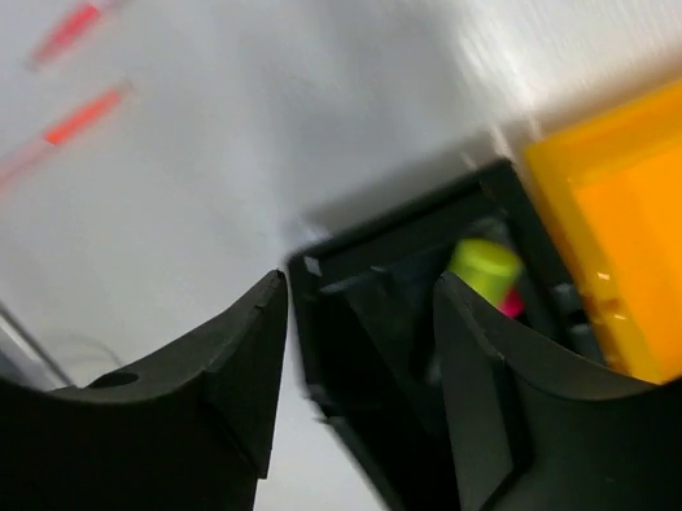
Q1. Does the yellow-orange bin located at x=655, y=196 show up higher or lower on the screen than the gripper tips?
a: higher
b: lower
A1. a

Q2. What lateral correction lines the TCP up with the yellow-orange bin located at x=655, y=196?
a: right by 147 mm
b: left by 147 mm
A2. a

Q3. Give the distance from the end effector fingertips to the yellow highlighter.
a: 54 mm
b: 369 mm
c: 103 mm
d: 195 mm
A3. c

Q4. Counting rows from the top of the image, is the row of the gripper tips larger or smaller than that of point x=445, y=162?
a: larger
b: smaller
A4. a

